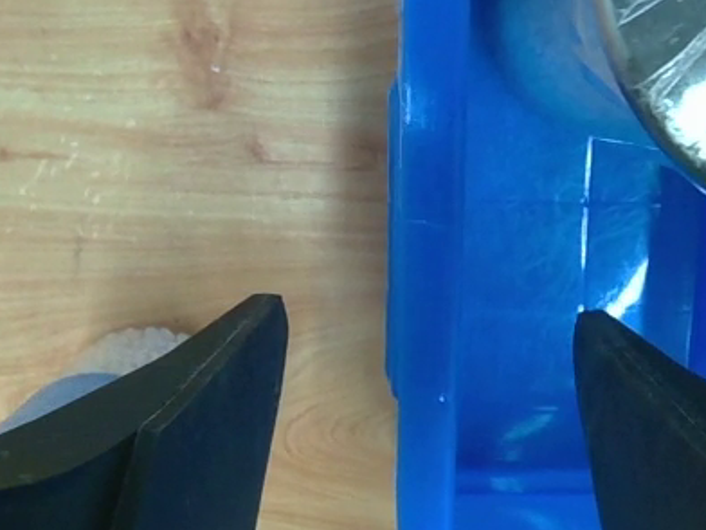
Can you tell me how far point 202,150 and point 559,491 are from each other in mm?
153

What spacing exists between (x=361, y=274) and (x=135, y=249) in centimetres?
7.1

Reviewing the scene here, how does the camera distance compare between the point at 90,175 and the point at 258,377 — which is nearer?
the point at 258,377

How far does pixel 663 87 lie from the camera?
7.5cm

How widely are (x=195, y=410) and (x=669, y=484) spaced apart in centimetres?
5.7

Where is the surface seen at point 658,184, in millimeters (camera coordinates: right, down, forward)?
(94, -25, 230)

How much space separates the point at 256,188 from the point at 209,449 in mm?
145

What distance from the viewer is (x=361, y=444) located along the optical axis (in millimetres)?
261

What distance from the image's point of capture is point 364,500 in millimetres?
267

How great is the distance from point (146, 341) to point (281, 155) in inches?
2.82

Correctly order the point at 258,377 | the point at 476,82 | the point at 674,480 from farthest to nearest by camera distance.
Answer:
1. the point at 476,82
2. the point at 258,377
3. the point at 674,480

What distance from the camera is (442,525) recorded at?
173 mm

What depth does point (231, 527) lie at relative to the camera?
117mm

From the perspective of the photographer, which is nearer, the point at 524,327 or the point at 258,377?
the point at 258,377

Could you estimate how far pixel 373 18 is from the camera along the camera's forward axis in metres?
0.227

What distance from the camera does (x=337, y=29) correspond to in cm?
22.9

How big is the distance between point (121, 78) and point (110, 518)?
0.610 ft

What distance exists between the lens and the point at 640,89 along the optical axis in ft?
0.249

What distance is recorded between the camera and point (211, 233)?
0.247m

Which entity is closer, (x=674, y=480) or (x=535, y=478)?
(x=674, y=480)

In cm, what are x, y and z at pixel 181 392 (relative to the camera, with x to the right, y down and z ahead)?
(-2.1, 1.6, 10.1)

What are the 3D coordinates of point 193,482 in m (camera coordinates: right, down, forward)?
(-0.019, 0.027, 0.099)

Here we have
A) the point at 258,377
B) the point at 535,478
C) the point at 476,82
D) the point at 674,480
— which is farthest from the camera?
the point at 535,478
